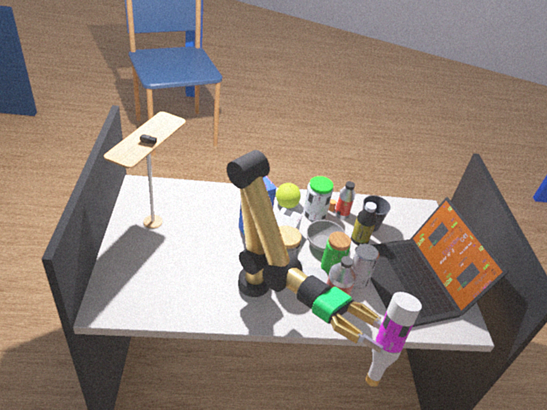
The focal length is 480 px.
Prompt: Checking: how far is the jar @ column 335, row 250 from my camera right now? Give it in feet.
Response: Around 4 feet

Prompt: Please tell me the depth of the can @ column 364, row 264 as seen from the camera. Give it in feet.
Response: Around 4 feet

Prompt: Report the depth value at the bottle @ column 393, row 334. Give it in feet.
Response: Around 3 feet

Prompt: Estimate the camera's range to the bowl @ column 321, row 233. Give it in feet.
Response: Around 5 feet

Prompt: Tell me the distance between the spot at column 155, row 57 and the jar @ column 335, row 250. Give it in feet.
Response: Around 6 feet

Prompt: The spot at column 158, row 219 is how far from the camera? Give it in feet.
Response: Around 5 feet

